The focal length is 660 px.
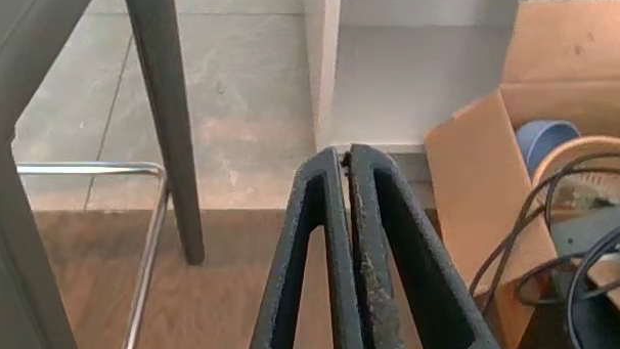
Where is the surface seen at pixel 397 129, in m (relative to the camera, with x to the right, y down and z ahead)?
(0.128, -0.066, 0.969)

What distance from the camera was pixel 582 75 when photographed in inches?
34.45

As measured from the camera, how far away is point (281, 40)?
137.1 centimetres

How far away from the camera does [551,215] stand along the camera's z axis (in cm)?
74.3

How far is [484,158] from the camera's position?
817 mm

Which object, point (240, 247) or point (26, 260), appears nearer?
point (26, 260)

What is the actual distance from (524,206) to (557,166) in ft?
0.454

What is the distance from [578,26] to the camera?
824mm

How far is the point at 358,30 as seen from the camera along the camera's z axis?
114.5 cm

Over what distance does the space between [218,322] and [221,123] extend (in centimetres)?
41.8

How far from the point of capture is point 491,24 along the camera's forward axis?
1.175 m

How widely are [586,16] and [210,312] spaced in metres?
0.614

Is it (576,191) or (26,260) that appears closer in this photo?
(26,260)

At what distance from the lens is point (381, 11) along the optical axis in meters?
1.161

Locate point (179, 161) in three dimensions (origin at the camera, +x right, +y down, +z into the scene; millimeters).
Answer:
(-159, -16, 803)

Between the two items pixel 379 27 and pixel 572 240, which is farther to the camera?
pixel 379 27

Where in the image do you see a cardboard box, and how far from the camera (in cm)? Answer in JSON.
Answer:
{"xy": [559, 107], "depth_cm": 91.3}

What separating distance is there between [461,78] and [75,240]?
2.133ft
